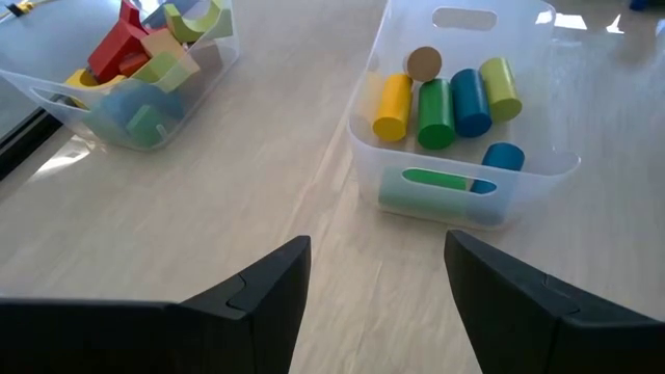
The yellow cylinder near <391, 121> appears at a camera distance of 28.5 cm.
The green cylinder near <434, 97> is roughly 2.8 cm across.
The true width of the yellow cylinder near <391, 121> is 2.6 cm.
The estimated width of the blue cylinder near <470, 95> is 2.8 cm.
